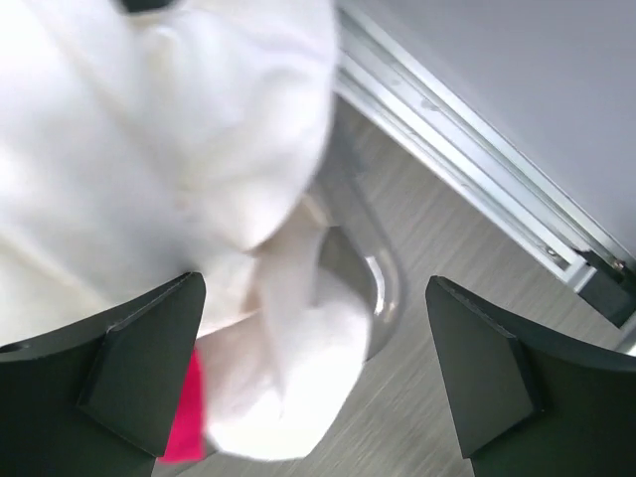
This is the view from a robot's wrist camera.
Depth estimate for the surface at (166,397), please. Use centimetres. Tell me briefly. Roughly 11.7 cm from the viewpoint.
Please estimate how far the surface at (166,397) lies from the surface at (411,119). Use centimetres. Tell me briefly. About 23.5 cm apart.
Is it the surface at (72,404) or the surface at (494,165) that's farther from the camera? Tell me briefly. The surface at (494,165) sits farther back.
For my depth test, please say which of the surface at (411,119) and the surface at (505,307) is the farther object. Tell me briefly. The surface at (505,307) is further.
